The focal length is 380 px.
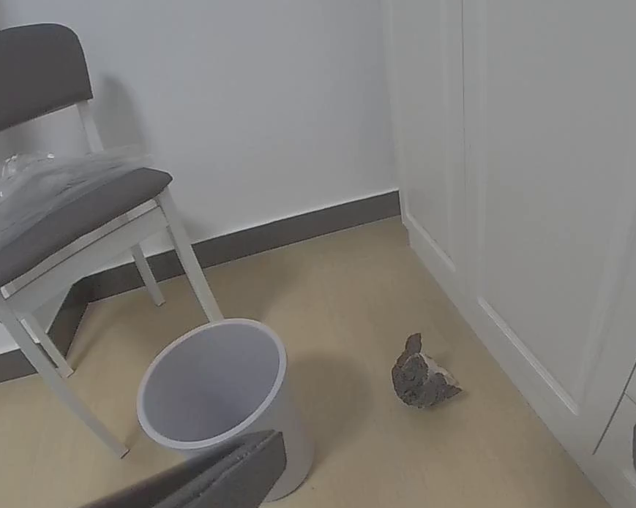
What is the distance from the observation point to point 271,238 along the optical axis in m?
1.269

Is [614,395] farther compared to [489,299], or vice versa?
[489,299]

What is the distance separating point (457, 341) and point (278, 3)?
967 mm

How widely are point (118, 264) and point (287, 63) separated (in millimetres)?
795

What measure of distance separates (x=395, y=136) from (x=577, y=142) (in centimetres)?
66.2

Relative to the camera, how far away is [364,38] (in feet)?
3.254

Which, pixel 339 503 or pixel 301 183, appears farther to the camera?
pixel 301 183

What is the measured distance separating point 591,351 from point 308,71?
98.5 cm

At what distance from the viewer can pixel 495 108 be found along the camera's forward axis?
1.461 ft

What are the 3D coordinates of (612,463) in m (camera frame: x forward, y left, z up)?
(0.361, -0.368, -0.294)

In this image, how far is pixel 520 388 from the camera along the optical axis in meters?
0.610

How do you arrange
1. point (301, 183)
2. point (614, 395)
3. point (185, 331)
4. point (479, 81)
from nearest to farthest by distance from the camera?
point (614, 395), point (479, 81), point (185, 331), point (301, 183)

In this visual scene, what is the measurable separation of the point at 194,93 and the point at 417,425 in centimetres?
97.9

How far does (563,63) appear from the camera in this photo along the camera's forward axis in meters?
0.293

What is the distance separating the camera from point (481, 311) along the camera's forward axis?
67.3 centimetres

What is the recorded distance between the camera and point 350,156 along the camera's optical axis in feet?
3.846

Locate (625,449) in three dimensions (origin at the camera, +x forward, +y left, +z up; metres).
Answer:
(0.328, -0.355, -0.253)

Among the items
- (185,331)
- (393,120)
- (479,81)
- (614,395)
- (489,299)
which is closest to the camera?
(614,395)

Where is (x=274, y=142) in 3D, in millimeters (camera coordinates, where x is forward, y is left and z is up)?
(1119, 135, 320)

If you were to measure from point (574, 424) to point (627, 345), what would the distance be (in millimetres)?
217

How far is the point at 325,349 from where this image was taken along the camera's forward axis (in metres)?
0.864

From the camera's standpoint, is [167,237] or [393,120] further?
[167,237]

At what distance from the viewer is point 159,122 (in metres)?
1.041
